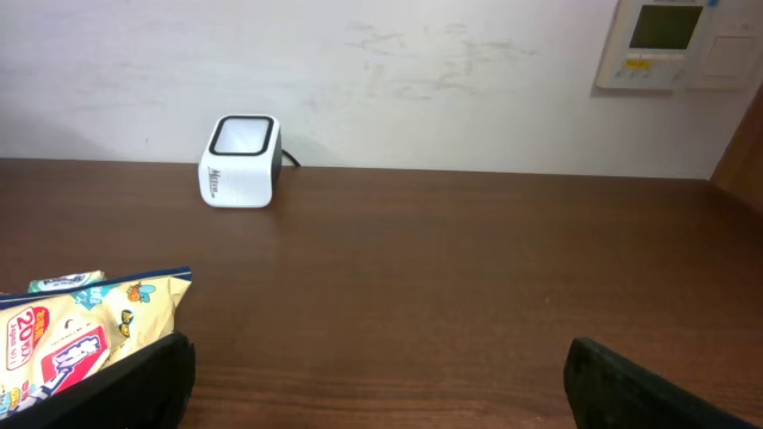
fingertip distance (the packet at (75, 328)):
252 mm
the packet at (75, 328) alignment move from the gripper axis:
197 mm to the left and 100 mm down
